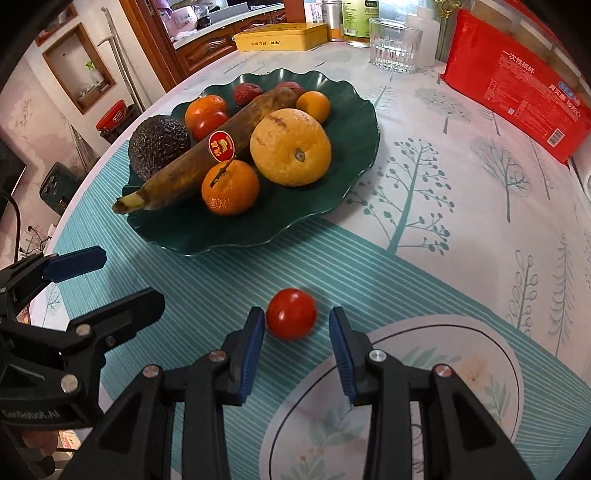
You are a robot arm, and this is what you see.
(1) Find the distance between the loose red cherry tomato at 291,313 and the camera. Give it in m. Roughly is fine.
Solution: Close to 0.11 meters.
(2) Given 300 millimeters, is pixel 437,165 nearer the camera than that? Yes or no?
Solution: yes
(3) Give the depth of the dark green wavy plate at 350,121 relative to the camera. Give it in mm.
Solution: I'd estimate 167 millimeters.
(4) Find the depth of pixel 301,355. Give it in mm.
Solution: Approximately 122 millimeters.
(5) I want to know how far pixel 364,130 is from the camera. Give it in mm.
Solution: I'd estimate 153 millimeters.
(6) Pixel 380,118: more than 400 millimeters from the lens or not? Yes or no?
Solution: no
